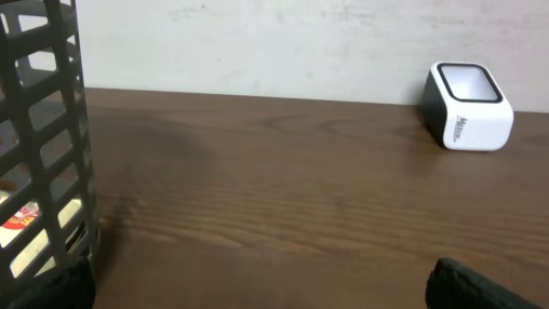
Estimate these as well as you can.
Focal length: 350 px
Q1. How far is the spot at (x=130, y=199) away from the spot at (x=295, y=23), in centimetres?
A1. Around 36.8 centimetres, point to point.

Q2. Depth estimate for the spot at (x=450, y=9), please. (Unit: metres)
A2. 0.535 metres.

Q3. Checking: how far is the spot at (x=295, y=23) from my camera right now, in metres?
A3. 0.555 metres from the camera.

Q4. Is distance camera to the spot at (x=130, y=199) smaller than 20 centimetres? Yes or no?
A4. no

